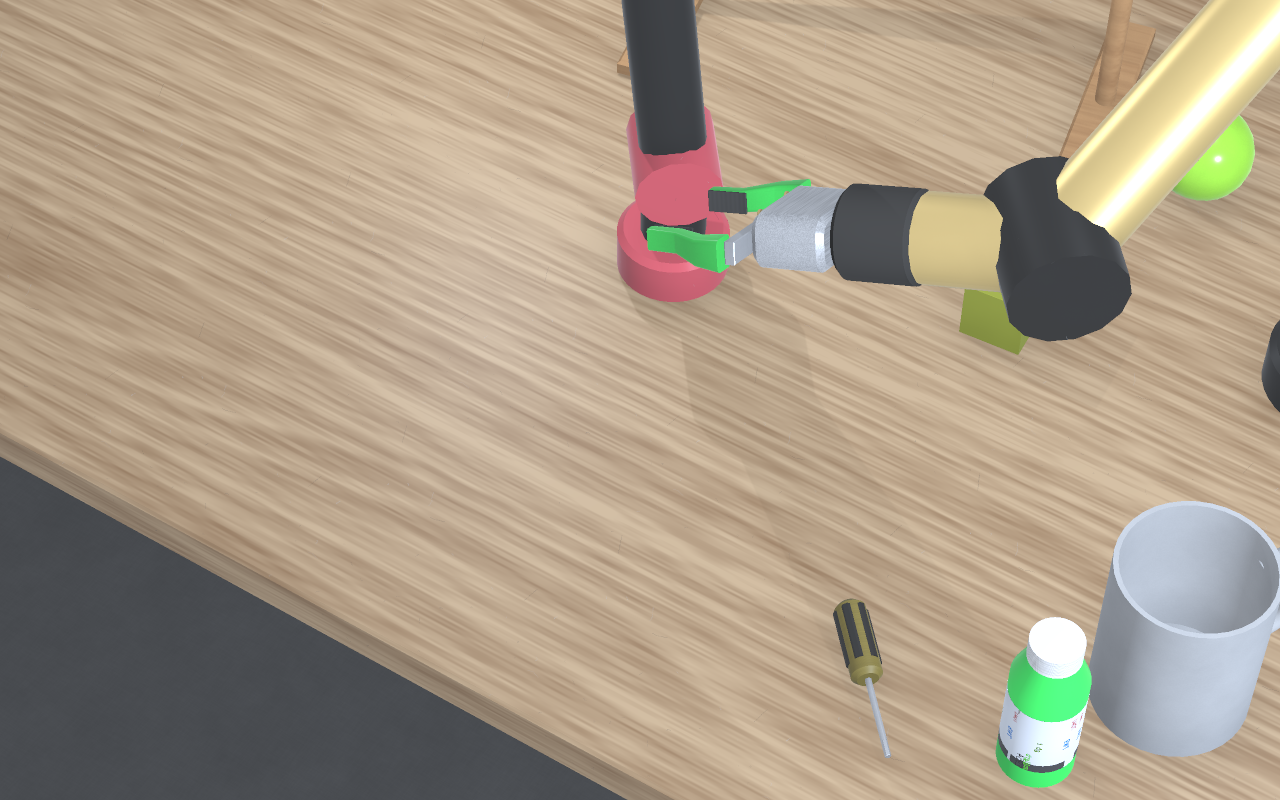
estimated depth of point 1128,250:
1.84 metres
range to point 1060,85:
1.93 metres
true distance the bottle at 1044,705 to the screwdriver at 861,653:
0.13 metres
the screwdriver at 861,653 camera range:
1.61 metres
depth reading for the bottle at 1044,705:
1.52 metres
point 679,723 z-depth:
1.61 metres
